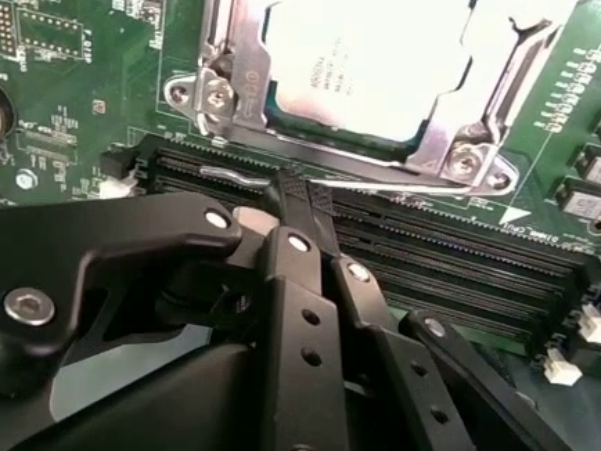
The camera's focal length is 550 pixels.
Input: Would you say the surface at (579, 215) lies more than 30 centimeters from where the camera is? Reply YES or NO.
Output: NO
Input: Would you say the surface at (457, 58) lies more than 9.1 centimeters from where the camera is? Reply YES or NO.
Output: YES
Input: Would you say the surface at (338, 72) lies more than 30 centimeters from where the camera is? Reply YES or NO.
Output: NO
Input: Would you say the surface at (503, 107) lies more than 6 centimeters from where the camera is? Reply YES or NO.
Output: YES
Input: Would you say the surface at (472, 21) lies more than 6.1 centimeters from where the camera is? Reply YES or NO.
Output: YES
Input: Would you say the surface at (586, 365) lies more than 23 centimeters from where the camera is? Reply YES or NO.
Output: NO
